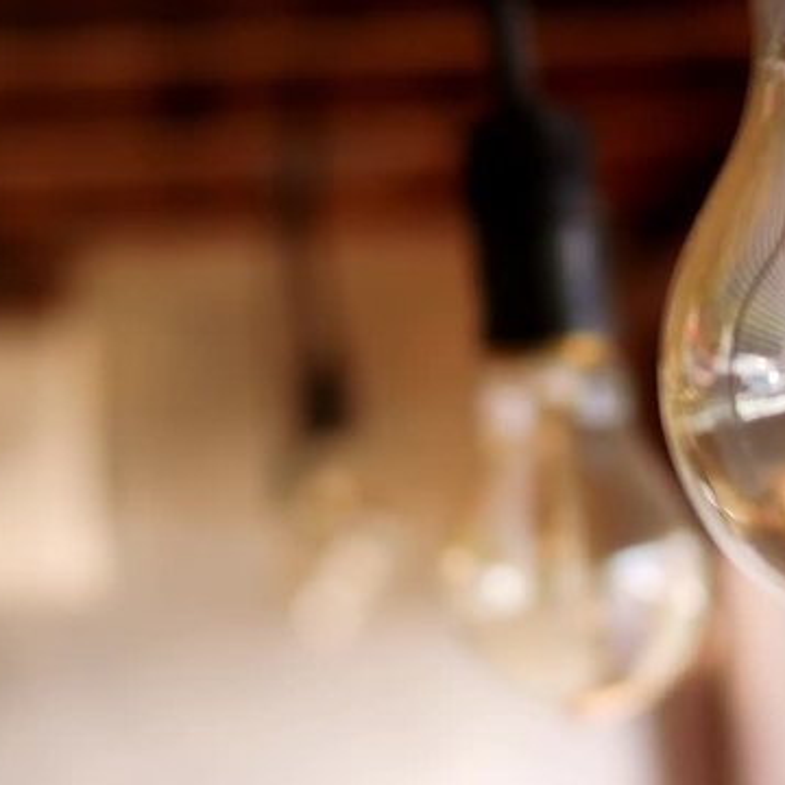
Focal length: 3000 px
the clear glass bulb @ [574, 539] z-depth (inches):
33.7
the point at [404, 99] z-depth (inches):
45.0
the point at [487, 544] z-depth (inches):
34.2
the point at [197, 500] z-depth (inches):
50.3
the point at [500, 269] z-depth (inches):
31.7
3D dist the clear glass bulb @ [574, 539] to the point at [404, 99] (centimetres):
32.8
